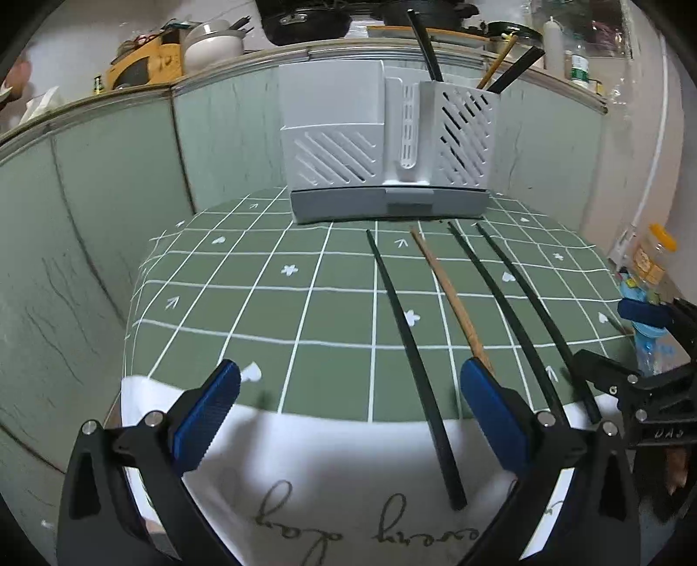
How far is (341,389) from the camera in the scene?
0.463ft

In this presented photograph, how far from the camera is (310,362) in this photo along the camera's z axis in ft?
0.509

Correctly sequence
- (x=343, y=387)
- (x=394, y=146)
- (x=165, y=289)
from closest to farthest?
(x=343, y=387)
(x=165, y=289)
(x=394, y=146)

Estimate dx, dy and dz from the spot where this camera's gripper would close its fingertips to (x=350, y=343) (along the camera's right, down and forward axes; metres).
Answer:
(0.001, -0.001, 0.034)

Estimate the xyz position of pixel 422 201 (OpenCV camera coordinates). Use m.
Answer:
(0.080, -0.096, 0.276)

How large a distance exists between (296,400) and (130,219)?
0.710 m

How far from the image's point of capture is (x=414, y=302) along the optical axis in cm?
19.0

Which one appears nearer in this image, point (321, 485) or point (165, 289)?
point (321, 485)

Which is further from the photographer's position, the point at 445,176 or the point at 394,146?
the point at 445,176

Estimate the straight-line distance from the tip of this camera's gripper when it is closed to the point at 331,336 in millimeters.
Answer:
41

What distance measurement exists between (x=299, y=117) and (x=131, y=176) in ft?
1.932

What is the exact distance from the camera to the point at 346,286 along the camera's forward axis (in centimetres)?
20.5

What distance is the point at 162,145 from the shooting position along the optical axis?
569 mm

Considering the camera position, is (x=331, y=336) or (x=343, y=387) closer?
(x=343, y=387)

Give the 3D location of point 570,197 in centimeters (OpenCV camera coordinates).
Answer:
(69.7, -28.8, 58.9)

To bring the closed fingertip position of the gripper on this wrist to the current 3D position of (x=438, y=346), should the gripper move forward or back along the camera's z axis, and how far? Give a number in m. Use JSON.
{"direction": "forward", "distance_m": 0.029}

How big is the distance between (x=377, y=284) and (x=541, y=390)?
142 millimetres

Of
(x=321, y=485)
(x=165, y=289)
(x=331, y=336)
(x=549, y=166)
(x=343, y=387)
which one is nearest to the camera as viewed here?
(x=321, y=485)

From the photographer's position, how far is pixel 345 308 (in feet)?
0.617

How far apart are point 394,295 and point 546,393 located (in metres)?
0.130

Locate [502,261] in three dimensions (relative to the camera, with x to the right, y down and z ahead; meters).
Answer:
(0.148, -0.027, 0.228)

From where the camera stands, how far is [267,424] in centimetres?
12.3

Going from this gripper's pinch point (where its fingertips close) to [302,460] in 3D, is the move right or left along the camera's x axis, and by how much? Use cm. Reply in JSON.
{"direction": "left", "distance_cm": 2.2}

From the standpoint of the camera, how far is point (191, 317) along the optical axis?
182 mm

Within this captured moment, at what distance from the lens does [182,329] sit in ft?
0.566

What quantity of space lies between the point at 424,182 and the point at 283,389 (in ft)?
0.837

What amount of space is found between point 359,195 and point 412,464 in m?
0.250
